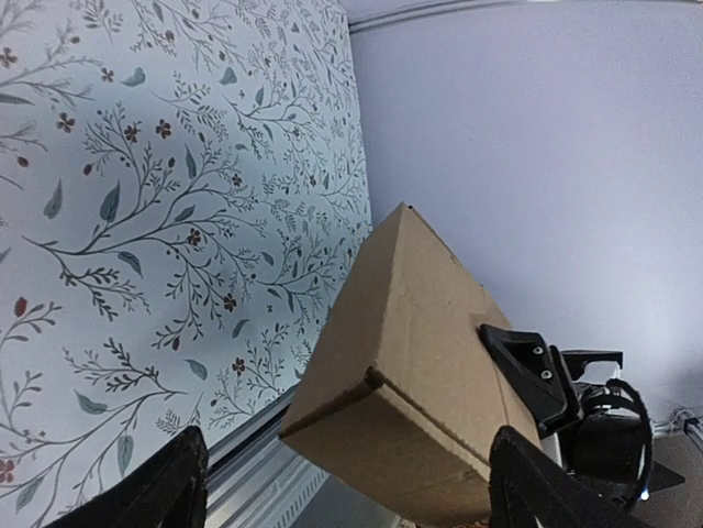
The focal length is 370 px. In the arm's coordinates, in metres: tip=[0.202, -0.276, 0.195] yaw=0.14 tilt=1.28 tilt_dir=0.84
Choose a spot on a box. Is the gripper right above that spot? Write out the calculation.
Box: at (403, 400)
Where the gripper would land: (40, 375)
Offset right in the picture ≈ 0.014 m
Offset up in the picture ≈ 0.013 m (as if seen from straight overhead; perspective puts the point's pixel below the landing spot)
Picture right, in the arm's axes = (cos(yaw), sin(yaw)) = (cos(0.14), sin(0.14)) = (0.990, 0.140)
Picture up, in the arm's axes = (-sin(yaw), cos(yaw)) = (-0.140, 0.990)
Move = offset right × picture right + offset up × picture up = 0.014 × (0.990, 0.140) + 0.013 × (-0.140, 0.990) = (0.012, 0.015) m
Goal = tip + move = (0.202, -0.276) + (0.012, 0.015) = (0.214, -0.261) m
Length of the move = √(0.012² + 0.015²) = 0.019 m
Lined up (within 0.02 m)? 0.019 < 0.02, so yes
